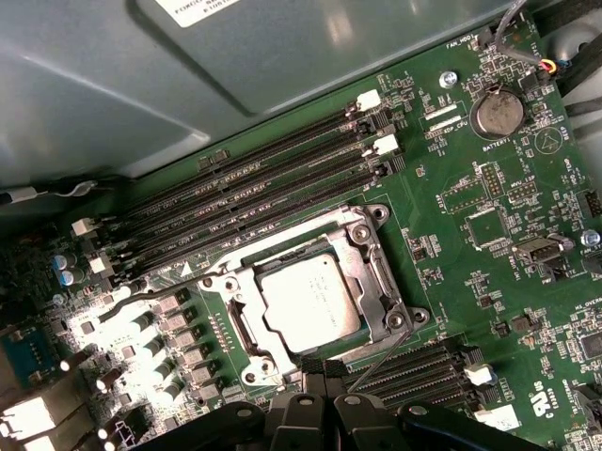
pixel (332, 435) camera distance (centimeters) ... 10.8
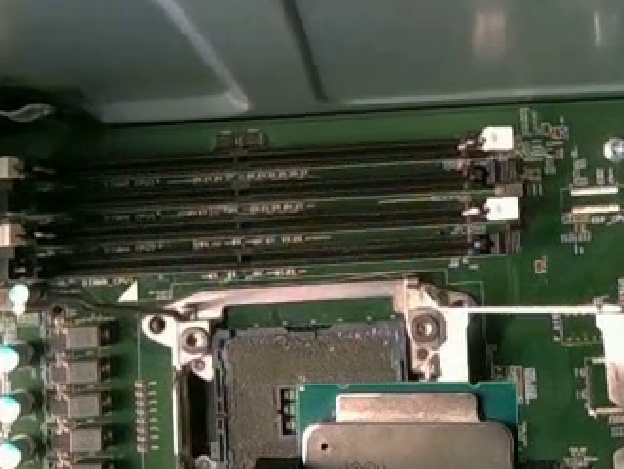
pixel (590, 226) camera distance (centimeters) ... 22.8
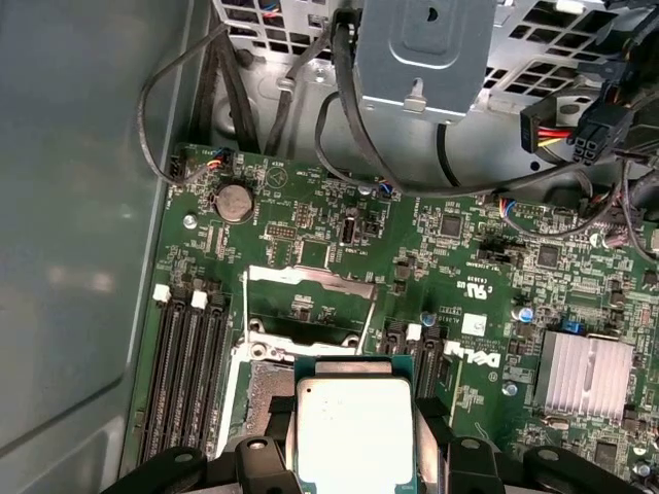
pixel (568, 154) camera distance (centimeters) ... 23.1
